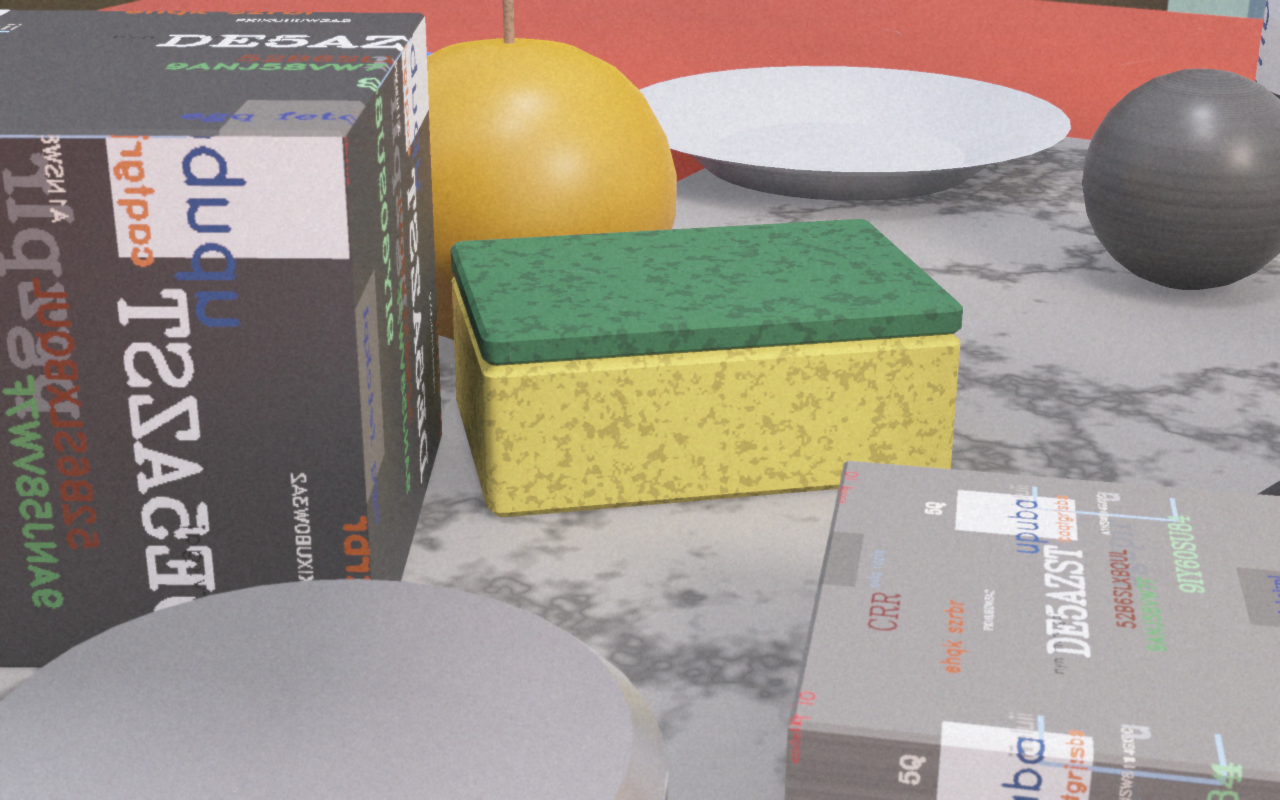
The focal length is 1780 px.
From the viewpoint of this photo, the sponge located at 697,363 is 33.4 centimeters away.
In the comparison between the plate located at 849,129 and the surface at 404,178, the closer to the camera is the surface at 404,178.
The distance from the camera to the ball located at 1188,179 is 43.4 centimeters.
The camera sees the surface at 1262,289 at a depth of 46.8 centimeters.
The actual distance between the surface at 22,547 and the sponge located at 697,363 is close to 12.5 centimeters.
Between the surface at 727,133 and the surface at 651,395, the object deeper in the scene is the surface at 727,133.
